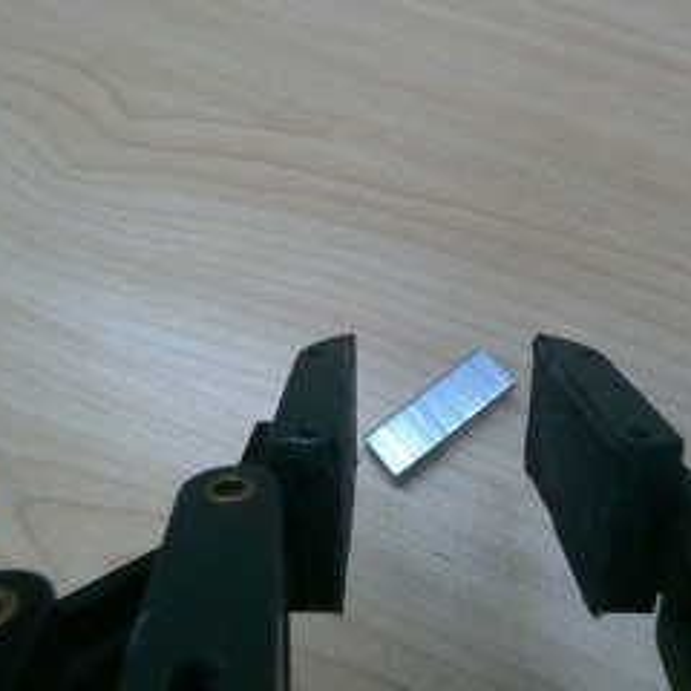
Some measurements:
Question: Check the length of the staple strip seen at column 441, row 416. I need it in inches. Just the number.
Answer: 1.4

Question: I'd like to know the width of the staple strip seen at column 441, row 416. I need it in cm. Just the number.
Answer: 1.2

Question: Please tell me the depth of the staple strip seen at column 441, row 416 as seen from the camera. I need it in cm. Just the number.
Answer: 14.3

